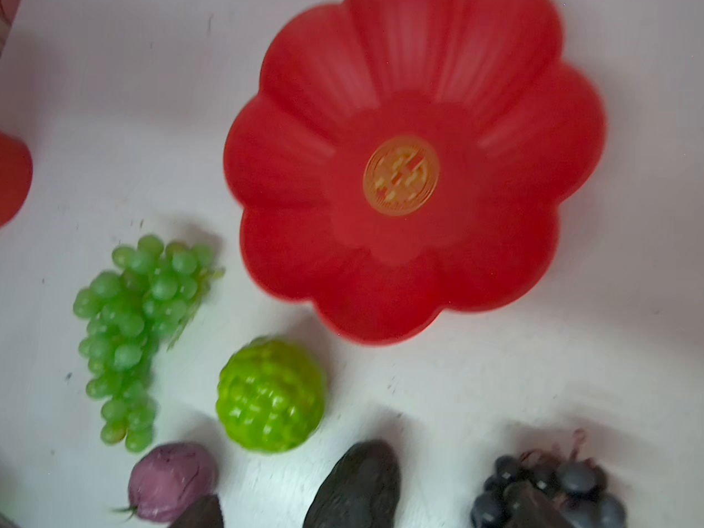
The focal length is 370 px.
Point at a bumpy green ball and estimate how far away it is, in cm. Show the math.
Pixel: (270, 394)
Opposite edges: (218, 386), (325, 404)
Apparent span = sqrt((325 - 218)**2 + (404 - 386)**2) = 109 px
True span ~ 7.2 cm
Distance from the camera = focal length * true span / apparent span = 370 * 7.2 / 109 = 24.4 cm
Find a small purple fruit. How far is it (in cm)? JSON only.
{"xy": [171, 482], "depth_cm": 26.9}
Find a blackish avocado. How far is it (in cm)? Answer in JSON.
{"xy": [351, 522], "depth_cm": 22.5}
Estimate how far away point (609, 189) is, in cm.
26.3
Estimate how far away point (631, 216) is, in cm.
25.7
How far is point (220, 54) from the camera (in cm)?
37.2
